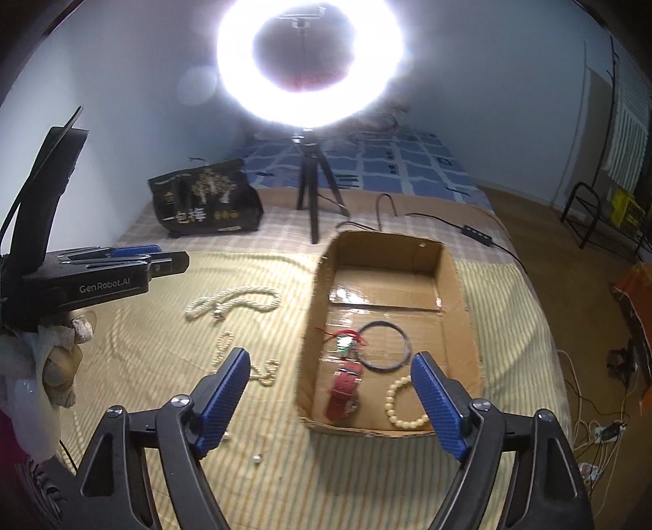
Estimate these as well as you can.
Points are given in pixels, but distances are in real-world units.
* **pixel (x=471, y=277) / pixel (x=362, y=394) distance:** 269 millimeters
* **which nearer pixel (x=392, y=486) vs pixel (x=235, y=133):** pixel (x=392, y=486)
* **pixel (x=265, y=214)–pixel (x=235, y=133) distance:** 780 millimeters
